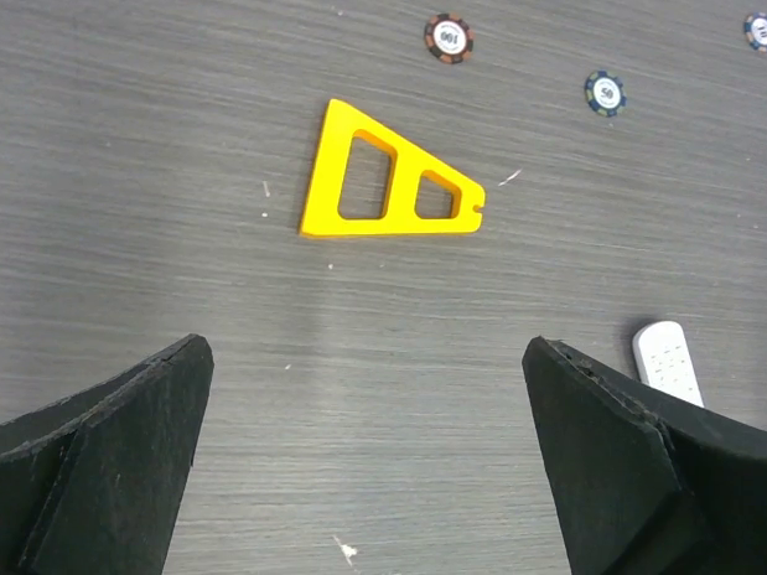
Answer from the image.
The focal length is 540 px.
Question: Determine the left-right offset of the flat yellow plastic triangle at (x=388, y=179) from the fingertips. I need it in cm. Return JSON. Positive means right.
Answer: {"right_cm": 0.5}

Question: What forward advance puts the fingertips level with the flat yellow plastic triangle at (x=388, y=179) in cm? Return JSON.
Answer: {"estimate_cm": 22.1}

